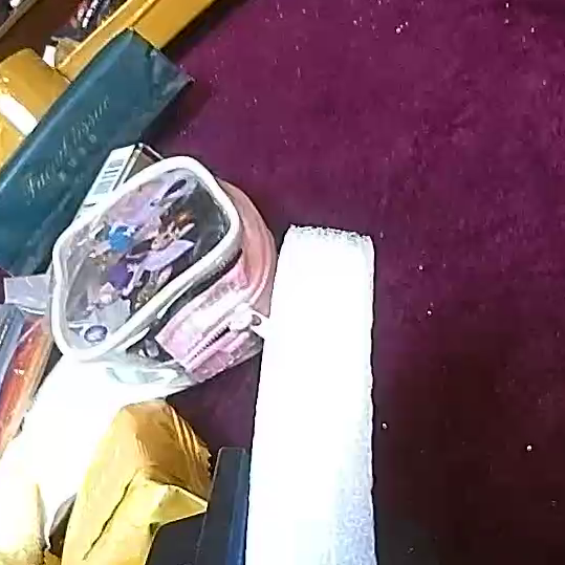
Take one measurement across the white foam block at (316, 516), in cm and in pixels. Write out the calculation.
Physical size: about 1.7 cm
Opposite edges: (248, 518), (372, 515)
Apparent size = sqrt((372 - 248)^2 + (518 - 515)^2) = 124 px
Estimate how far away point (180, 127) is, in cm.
33.9
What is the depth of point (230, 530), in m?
0.092
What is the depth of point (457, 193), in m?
0.177
